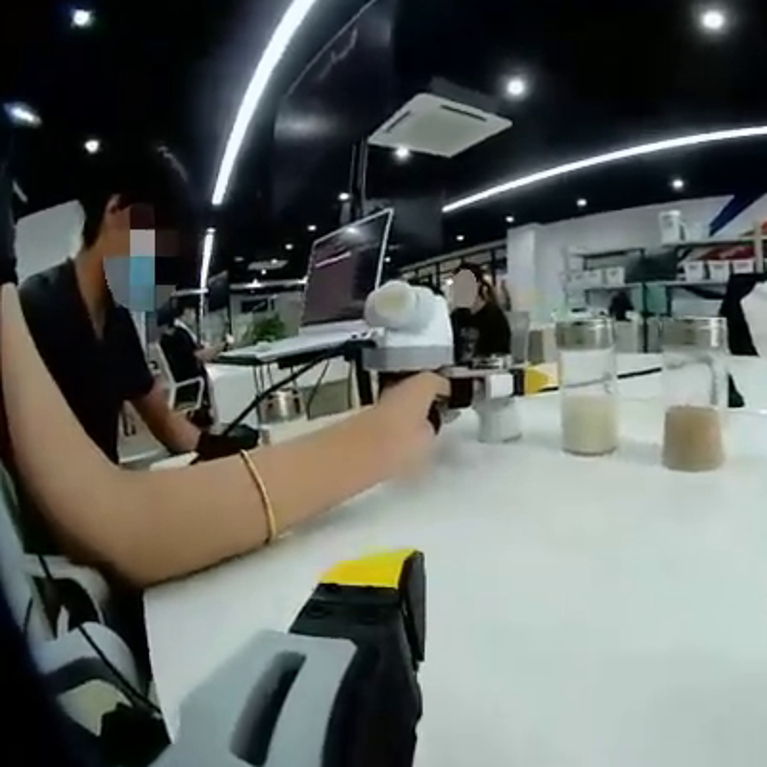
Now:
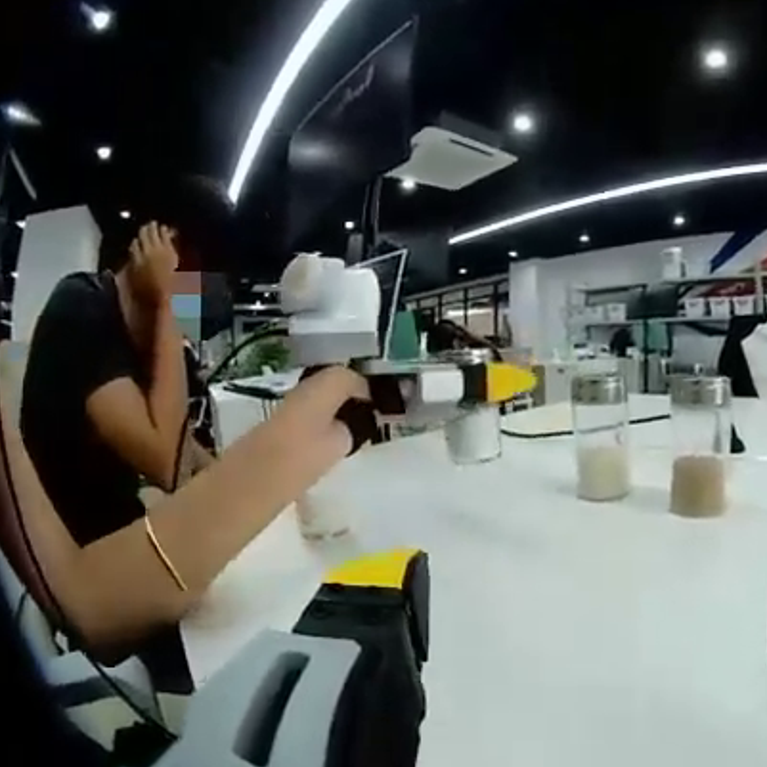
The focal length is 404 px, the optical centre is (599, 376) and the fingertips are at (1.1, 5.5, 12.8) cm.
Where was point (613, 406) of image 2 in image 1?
[598, 353]
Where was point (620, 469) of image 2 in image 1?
[608, 422]
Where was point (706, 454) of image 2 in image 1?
[701, 406]
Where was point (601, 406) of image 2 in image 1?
[586, 353]
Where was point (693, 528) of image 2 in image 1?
[687, 482]
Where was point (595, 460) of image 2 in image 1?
[582, 412]
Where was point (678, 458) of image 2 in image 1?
[670, 409]
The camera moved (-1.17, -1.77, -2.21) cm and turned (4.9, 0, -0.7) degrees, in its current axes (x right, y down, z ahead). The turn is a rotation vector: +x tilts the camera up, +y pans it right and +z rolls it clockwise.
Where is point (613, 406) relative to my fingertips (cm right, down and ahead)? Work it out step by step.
Match in image 1: (598, 353)
Lens distortion: small
Without the rotation = (598, 353) rotated by (-4.9, 0, 0.7) degrees = (598, 388)
Disparity in y = 388 - 406 = -18 px
Pixels from centre = 388 - 376 = 12 px
Depth = (focal length * move down - pixels from centre * move ahead) / disparity = (404 * (-1.77) - 12 * (-2.21)) / (-18) = (-715.08 - (-26.52)) / (-18) = -688.56 / (-18) = 38.3 cm
Right of the camera = (x - centre x) * depth / focal length = (613 - 599) * 38.3 / 404 = 1.3 cm
Down from the camera = (y - centre y) * depth / focal length = (406 - 376) * 38.3 / 404 = 2.8 cm
From the fingertips = (right, down, depth) - fingertips = (1.3, 2.8, 38.3) - (1.1, 5.5, 12.8) = (0.2, -2.7, 25.5) cm
If I closed now, would that point be between the fingertips? no
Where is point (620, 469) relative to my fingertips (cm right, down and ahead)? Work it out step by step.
Match in image 1: (608, 422)
Lens distortion: too large to triangulate
Depth by eye: about 38.7 cm
Right of the camera: about 2.0 cm
Down from the camera: about 9.1 cm
From the fingertips = (right, down, depth) - fingertips = (2.0, 9.1, 38.7) - (1.1, 5.5, 12.8) = (0.9, 3.6, 25.9) cm
If I closed now, would that point be between the fingertips? no
